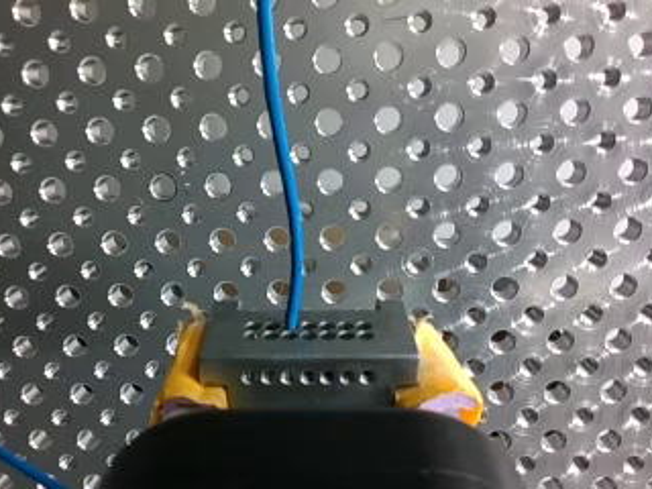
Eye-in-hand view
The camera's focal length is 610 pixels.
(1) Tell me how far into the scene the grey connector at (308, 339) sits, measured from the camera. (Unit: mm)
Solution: Close to 122mm.
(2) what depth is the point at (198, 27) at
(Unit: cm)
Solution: I'd say 20.4cm.
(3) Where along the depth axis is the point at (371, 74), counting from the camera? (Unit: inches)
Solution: The depth is 8.1in.
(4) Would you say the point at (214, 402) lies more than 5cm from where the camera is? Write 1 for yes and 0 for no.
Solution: 1
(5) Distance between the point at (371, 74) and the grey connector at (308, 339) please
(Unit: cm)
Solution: Just about 11.5cm.
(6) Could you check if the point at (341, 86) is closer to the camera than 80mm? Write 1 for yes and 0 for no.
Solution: 0
